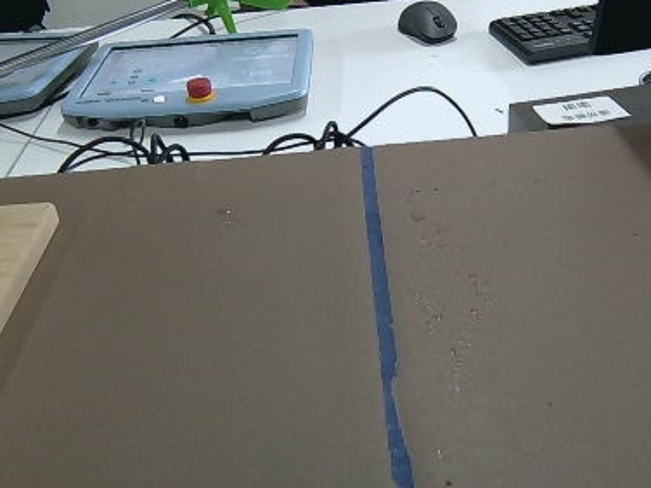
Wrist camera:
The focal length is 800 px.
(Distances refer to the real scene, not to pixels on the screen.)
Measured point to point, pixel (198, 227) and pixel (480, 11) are 30.8in apart.
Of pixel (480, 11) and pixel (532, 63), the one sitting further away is pixel (480, 11).
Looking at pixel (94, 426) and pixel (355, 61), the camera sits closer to pixel (94, 426).
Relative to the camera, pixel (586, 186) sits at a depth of 22.9in.
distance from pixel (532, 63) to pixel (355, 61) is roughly 9.3in
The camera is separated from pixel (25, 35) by 46.2in.
